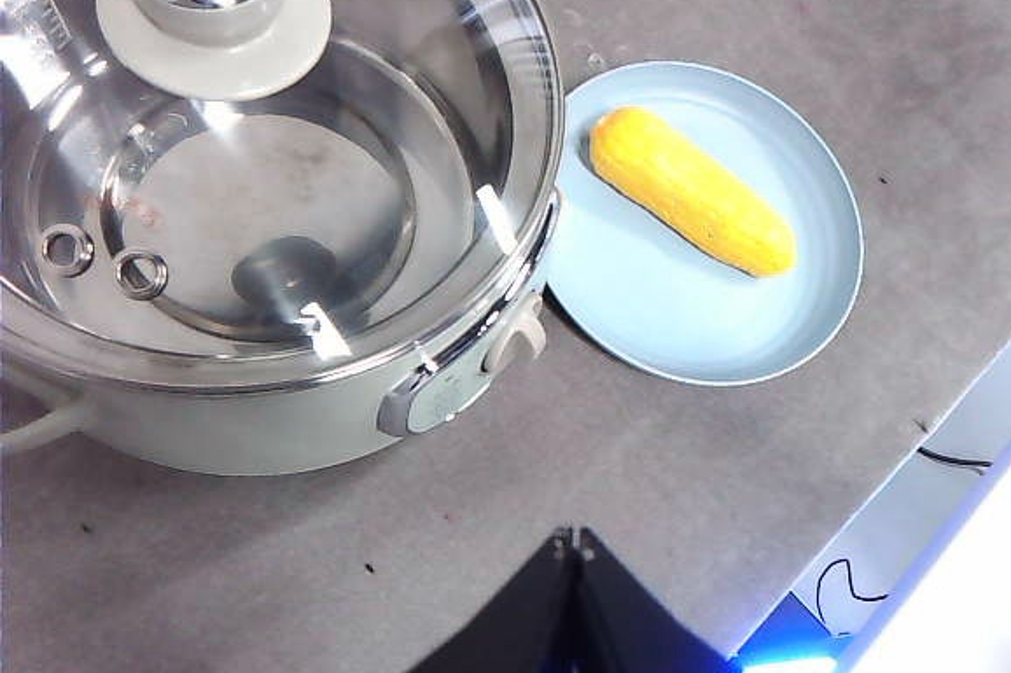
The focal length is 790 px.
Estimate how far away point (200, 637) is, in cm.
34.8
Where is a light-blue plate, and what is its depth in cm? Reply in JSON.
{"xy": [700, 315], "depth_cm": 44.2}
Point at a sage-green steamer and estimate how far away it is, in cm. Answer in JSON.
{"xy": [282, 418], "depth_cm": 27.5}
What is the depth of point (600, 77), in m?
0.457
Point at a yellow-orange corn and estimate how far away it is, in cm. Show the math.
Pixel: (688, 187)
Edge pixels: (596, 121), (789, 266)
Apparent size = √((789 − 596)² + (266 − 121)²) = 241 px
Real size ≈ 13.4 cm
Depth = focal length × real size / apparent size = 790 × 13.4 / 241 = 43.9 cm
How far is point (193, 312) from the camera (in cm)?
34.8
